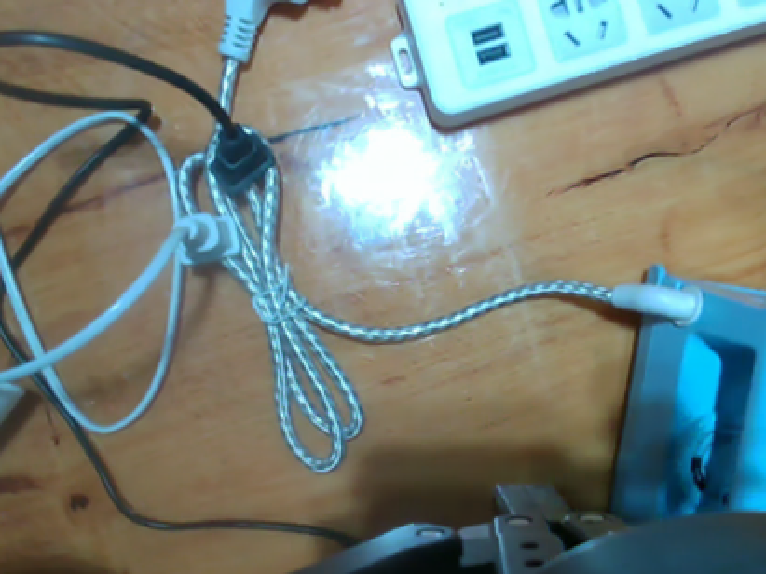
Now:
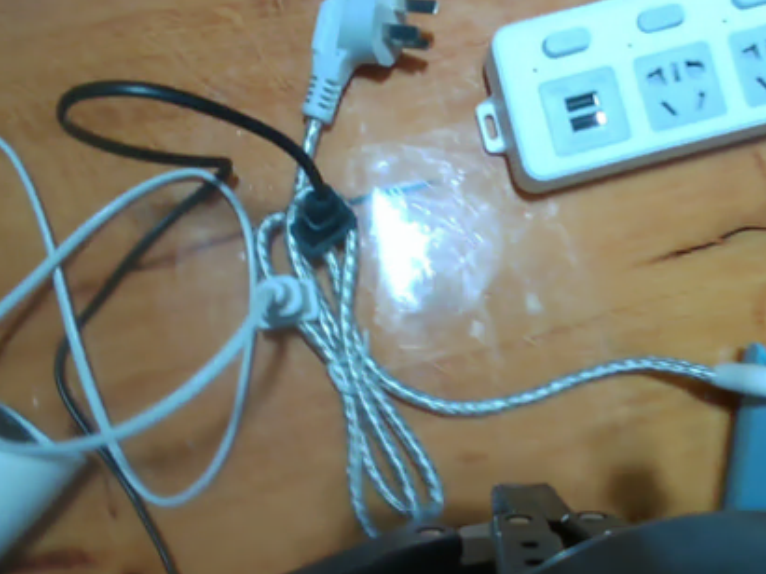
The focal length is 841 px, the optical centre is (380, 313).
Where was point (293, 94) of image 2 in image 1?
[210, 34]
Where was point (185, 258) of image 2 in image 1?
[112, 198]
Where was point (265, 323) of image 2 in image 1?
[188, 259]
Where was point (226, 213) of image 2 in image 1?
[149, 154]
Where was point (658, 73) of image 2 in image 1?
[562, 4]
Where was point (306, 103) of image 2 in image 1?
[222, 43]
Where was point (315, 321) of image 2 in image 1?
[238, 256]
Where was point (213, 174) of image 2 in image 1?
[134, 116]
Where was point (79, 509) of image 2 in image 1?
[24, 441]
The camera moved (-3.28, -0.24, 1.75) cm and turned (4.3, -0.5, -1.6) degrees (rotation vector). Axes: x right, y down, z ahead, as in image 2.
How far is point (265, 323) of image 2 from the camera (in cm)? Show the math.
Same point in image 1: (188, 259)
Lens distortion: small
Without the rotation = (188, 259) rotated by (-4.3, 0.5, 1.6) degrees = (197, 317)
Disparity in x = 197 - 265 = -68 px
Pixels from centre = 197 - 380 = -183 px
Depth = (focal length × move right - pixels from centre × move ahead) / disparity = (841 × (-3.28) - (-183) × 1.75) / (-68) = (-2758.48 - (-320.25)) / (-68) = -2438.23 / (-68) = 35.9 cm
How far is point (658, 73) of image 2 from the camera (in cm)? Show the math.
Same point in image 1: (562, 4)
Lens distortion: small
Without the rotation = (562, 4) rotated by (-4.3, 0.5, 1.6) degrees = (573, 78)
Disparity in x = 573 - 658 = -85 px
Pixels from centre = 573 - 380 = 193 px
Depth = (focal length × move right - pixels from centre × move ahead) / disparity = (841 × (-3.28) - 193 × 1.75) / (-85) = (-2758.48 - 337.75) / (-85) = -3096.23 / (-85) = 36.4 cm
